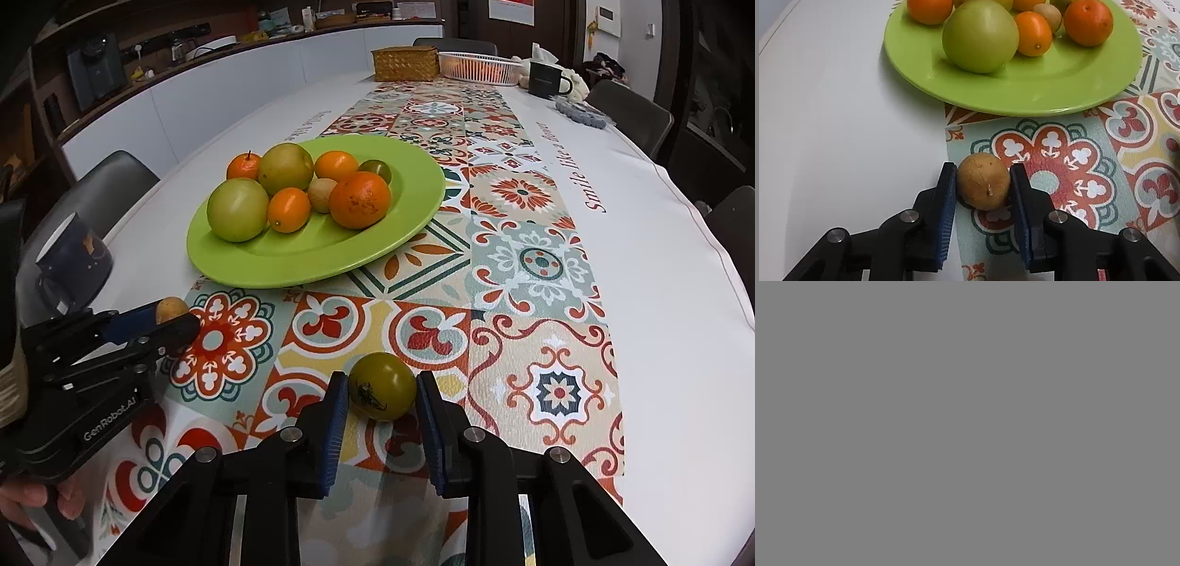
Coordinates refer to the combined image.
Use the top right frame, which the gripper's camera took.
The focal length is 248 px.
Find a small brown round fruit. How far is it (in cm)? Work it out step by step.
Location: (983, 187)
Opposite edges: (957, 182), (1010, 182)
Size in the image = 1010 - 957 = 53 px
True size ~ 2.4 cm
Distance = focal length * true size / size in the image = 248 * 2.4 / 53 = 11.2 cm
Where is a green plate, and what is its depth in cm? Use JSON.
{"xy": [1026, 92], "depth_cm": 14.6}
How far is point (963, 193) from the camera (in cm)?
11.0
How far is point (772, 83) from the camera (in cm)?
18.9
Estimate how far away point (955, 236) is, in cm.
11.0
